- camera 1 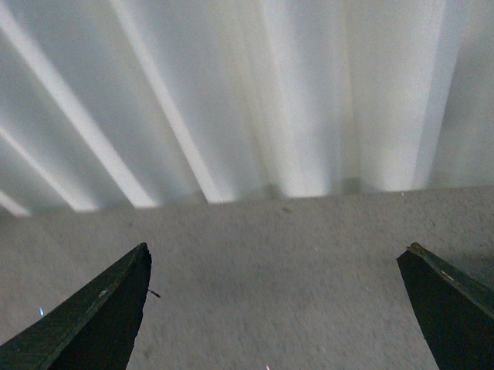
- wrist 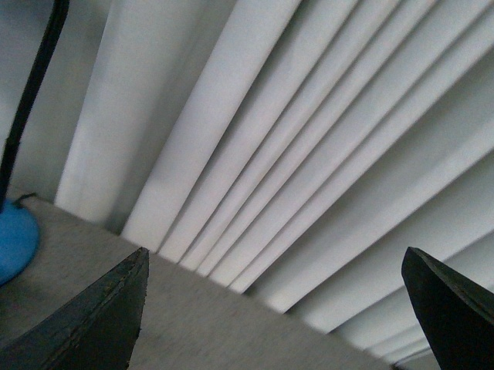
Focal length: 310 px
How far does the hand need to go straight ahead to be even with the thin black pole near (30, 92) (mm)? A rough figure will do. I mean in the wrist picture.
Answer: 191
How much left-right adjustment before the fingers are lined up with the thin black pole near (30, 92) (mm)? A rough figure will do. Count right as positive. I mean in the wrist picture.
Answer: -194
